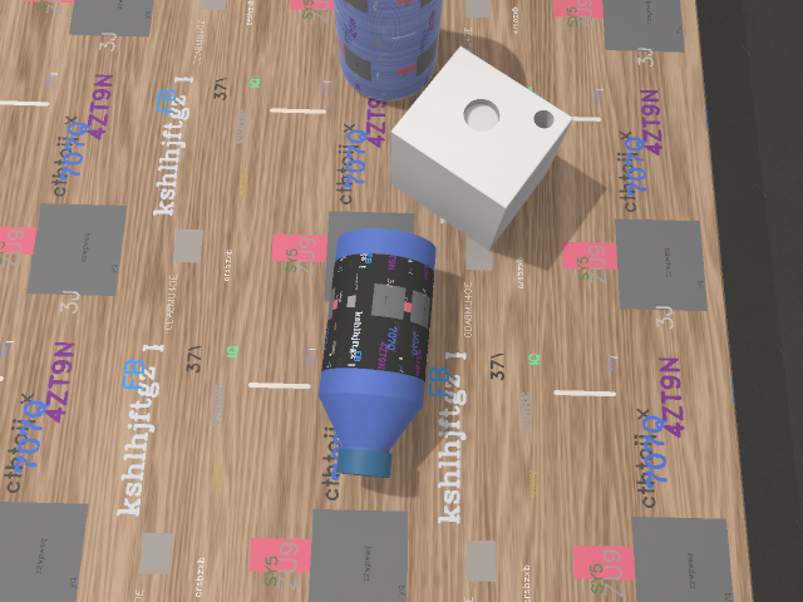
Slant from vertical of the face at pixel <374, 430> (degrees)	55
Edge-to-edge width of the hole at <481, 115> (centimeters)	2.1
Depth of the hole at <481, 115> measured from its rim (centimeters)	0.6
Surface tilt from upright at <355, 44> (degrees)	0
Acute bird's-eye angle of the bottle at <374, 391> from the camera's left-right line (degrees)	85
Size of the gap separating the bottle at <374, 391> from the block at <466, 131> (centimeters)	3.0
